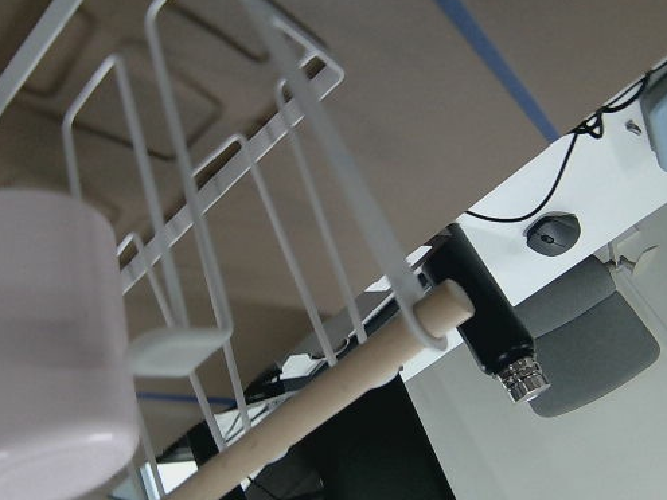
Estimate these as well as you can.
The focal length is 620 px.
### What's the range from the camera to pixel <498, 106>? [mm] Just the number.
425

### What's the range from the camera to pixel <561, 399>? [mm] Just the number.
1936

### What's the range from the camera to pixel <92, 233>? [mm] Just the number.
216

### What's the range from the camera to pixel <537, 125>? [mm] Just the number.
470

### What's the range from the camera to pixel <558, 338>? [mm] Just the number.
2014

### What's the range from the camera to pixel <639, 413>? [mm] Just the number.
2164

